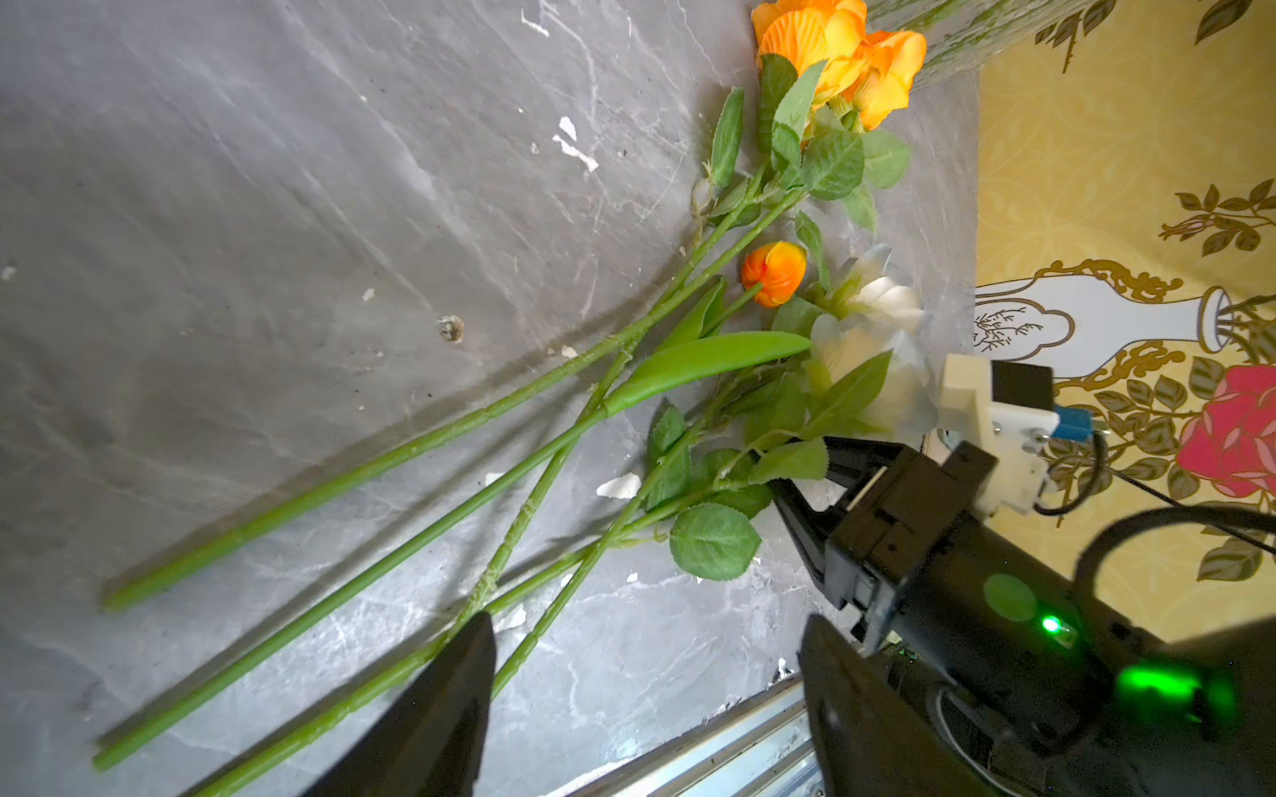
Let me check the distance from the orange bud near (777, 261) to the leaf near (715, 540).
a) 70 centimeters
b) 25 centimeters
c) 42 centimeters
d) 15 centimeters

d)

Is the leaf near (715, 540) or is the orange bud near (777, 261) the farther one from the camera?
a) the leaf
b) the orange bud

b)

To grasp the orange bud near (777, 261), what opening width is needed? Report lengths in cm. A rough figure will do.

3 centimeters

